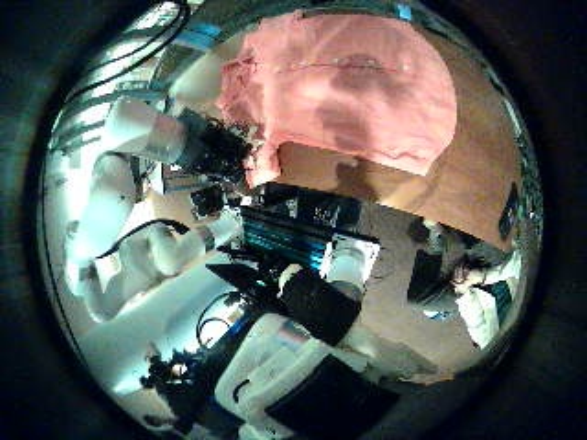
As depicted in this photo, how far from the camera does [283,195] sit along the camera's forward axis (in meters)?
0.658

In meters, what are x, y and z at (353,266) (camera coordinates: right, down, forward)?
(0.157, 0.122, 0.305)

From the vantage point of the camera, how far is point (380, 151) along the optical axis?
8.71 inches

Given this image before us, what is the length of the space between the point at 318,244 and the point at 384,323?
1603 millimetres

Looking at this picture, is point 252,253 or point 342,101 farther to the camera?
point 252,253

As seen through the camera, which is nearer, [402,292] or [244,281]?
[244,281]

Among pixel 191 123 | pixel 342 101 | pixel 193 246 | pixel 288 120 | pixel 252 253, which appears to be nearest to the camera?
pixel 191 123

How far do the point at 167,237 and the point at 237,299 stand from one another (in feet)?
0.890

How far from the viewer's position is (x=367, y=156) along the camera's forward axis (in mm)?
237

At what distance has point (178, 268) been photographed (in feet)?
1.088

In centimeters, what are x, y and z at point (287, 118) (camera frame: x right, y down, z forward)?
(-0.3, -23.3, 28.5)

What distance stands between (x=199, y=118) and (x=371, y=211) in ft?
3.426

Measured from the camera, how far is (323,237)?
39.6 cm

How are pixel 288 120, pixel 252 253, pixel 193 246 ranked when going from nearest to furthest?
pixel 288 120 < pixel 193 246 < pixel 252 253

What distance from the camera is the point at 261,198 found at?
515 millimetres

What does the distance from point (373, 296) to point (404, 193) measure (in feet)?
4.237

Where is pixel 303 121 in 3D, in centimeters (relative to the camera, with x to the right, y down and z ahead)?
(3.4, -21.2, 27.2)

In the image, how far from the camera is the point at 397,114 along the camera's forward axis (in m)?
0.173

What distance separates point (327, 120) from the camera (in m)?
0.248

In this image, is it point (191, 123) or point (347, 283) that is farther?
point (347, 283)

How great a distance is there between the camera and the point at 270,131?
0.312 m

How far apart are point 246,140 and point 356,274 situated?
0.395 metres

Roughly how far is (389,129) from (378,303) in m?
1.494
